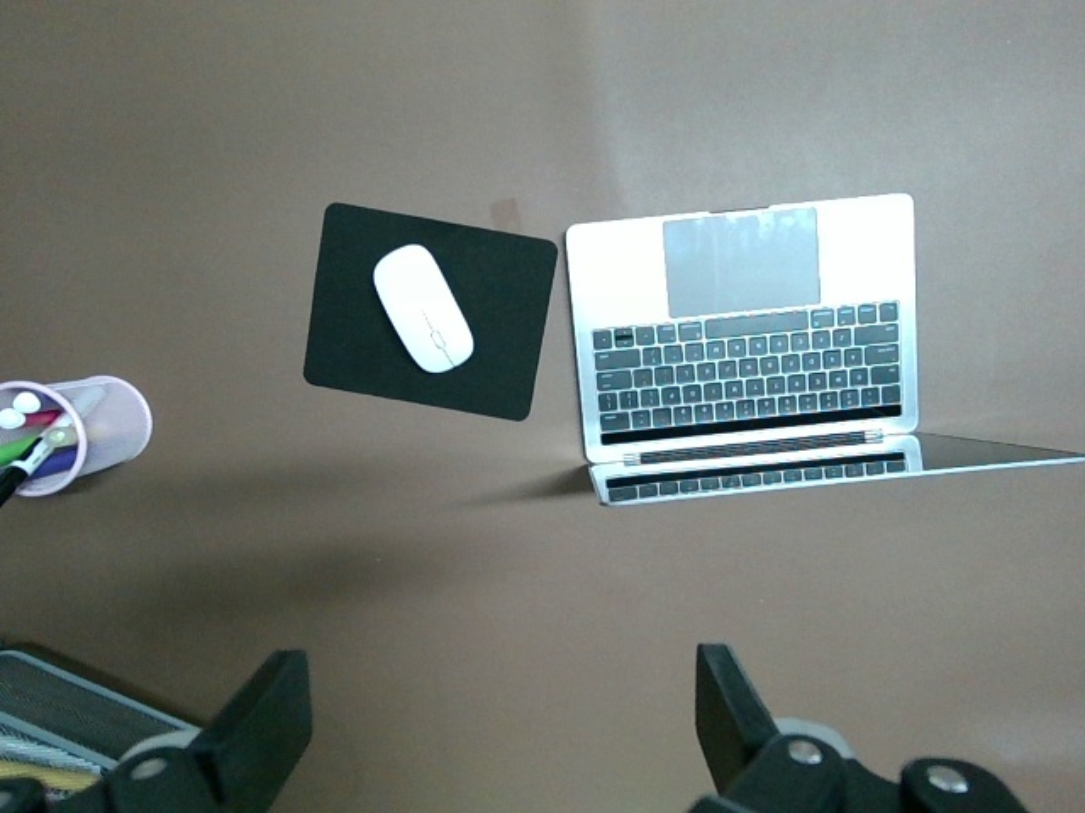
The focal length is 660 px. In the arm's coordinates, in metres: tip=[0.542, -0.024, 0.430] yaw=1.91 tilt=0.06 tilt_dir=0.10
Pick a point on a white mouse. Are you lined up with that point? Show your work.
White mouse: at (412, 288)
Spot straight below the gripper: (543, 413)
Error right in the image ~ -0.108 m
Error up in the image ~ 0.112 m
Image right, in the arm's axes = (cos(yaw), sin(yaw)) = (cos(1.91), sin(1.91)) = (-0.333, 0.943)
Image up, in the arm's axes = (-sin(yaw), cos(yaw)) = (-0.943, -0.333)
Move = error right * image right + error up * image up = -0.108 * (-0.333, 0.943) + 0.112 * (-0.943, -0.333) = (-0.070, -0.139) m
Goal = tip + move = (0.542, -0.024) + (-0.070, -0.139) = (0.472, -0.163) m
Distance to move = sqrt((-0.070)**2 + (-0.139)**2) = 0.156 m
Lined up (within 0.02 m)? 0.156 >= 0.02, so no
